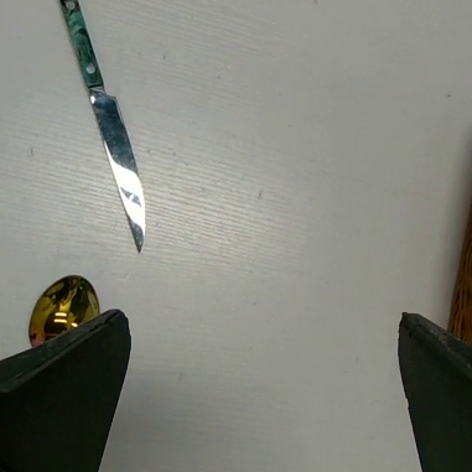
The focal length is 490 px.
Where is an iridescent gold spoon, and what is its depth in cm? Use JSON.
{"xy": [67, 304], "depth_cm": 31.1}
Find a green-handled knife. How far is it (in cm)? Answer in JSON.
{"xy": [105, 105], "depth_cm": 34.9}
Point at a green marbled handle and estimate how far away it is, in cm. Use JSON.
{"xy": [72, 13], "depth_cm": 34.1}
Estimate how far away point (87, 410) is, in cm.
11.8
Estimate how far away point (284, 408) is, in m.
0.385
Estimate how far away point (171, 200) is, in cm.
36.2
